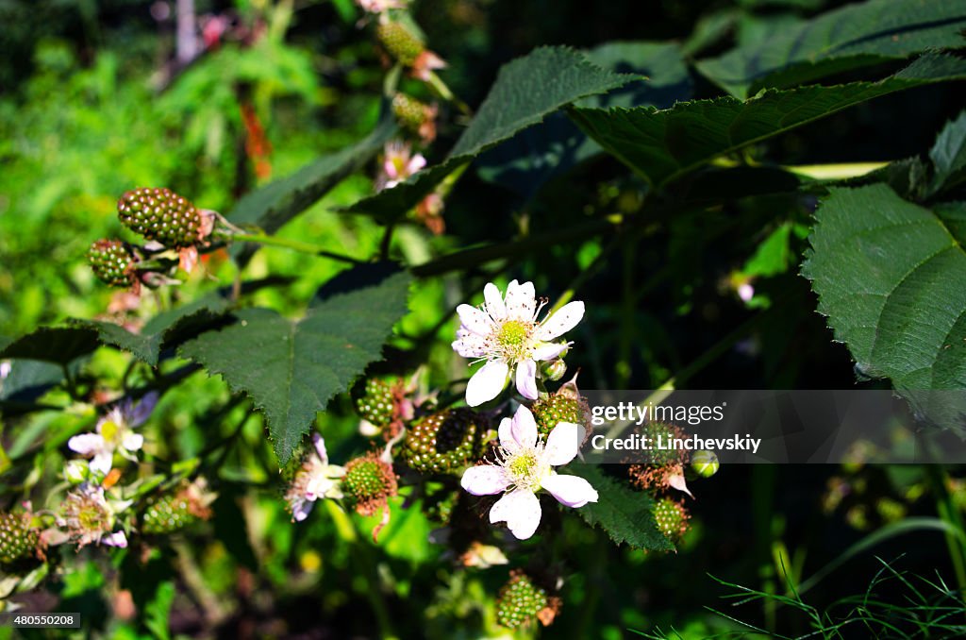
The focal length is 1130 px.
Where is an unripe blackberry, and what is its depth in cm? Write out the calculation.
Position in the image: (160, 216)
Opposite edges: (118, 200), (200, 232)
Size in the image = √((200 − 118)² + (232 − 200)²) = 88 px
Actual size ≈ 2.2 cm
Distance from the camera = focal length × actual size ÷ size in the image = 1130 × 2.2 ÷ 88 = 28.2 cm
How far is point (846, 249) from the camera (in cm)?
26.2
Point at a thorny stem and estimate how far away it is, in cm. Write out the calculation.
Position in the image: (292, 245)
Opposite edges: (233, 234), (363, 261)
Size in the image = √((363 − 233)² + (261 − 234)²) = 133 px
Actual size ≈ 3.5 cm
Distance from the camera = focal length × actual size ÷ size in the image = 1130 × 3.5 ÷ 133 = 29.7 cm
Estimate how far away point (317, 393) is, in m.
0.262
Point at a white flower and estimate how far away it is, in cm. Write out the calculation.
Position in the image: (529, 473)
Opposite edges: (490, 521), (575, 425)
Size in the image = √((575 − 490)² + (521 − 425)²) = 128 px
Actual size ≈ 2.9 cm
Distance from the camera = focal length × actual size ÷ size in the image = 1130 × 2.9 ÷ 128 = 25.6 cm
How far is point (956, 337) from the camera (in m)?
0.240
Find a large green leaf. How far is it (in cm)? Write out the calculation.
Position in the image: (502, 116)
Opposite edges: (358, 211), (587, 61)
Size in the image = √((587 − 358)² + (211 − 61)²) = 274 px
Actual size ≈ 7.1 cm
Distance from the camera = focal length × actual size ÷ size in the image = 1130 × 7.1 ÷ 274 = 29.3 cm
